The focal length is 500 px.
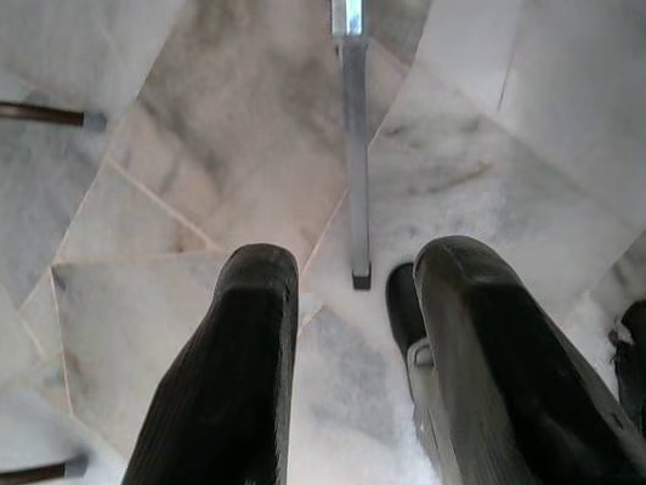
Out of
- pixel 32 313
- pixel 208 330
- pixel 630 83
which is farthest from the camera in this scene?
pixel 32 313

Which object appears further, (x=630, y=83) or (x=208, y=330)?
(x=630, y=83)

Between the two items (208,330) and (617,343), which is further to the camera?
(617,343)

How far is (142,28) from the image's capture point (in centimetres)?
66.2

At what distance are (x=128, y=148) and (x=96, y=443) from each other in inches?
16.23

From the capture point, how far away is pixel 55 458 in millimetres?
692

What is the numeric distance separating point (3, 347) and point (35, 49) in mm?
426

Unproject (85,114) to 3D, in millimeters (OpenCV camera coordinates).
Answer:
(-321, -173, 654)

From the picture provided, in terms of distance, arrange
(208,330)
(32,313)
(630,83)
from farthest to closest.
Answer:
(32,313), (630,83), (208,330)

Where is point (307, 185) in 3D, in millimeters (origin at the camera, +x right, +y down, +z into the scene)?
(-19, -76, 644)

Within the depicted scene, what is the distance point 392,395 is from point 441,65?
0.434m

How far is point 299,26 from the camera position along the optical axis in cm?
64.0

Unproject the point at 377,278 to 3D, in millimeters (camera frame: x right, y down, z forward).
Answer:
(71, 47, 639)

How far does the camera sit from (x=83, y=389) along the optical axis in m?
0.684

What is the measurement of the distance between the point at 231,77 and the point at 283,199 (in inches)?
7.10

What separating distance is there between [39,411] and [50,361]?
7.4 cm

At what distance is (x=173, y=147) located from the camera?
66.1cm

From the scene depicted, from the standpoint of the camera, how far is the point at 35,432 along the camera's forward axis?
69.4 cm

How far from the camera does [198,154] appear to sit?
0.658 meters

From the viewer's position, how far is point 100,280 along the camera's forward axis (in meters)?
0.676

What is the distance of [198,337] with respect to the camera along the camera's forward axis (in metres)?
0.071

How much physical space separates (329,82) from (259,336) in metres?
0.614
